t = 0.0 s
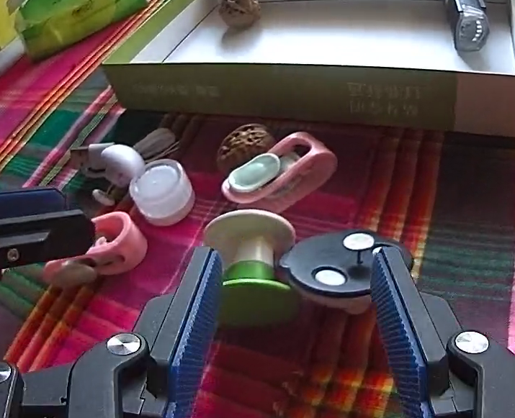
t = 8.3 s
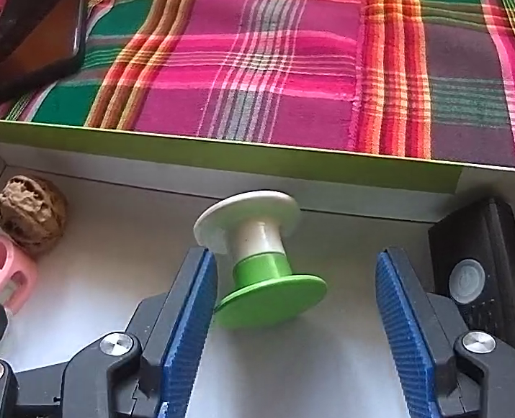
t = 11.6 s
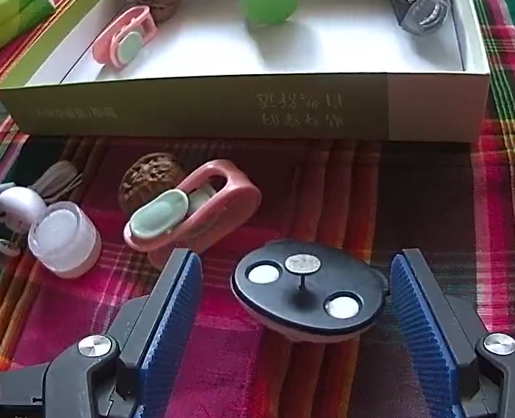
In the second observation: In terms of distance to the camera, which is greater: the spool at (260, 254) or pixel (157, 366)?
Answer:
The spool at (260, 254).
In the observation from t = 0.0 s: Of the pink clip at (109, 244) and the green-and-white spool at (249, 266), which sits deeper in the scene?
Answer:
I think the pink clip.
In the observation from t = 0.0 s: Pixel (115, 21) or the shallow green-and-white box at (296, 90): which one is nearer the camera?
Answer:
Closer: the shallow green-and-white box at (296, 90)
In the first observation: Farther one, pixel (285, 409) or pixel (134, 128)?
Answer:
I think pixel (134, 128).
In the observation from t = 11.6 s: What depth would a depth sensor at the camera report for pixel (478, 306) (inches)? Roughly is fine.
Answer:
Depth: 5 inches.
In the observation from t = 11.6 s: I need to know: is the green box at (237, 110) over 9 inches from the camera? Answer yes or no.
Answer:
No
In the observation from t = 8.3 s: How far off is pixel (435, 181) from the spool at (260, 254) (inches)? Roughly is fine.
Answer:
approx 2 inches
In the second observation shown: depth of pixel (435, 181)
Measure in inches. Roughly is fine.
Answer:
Roughly 5 inches from the viewpoint.
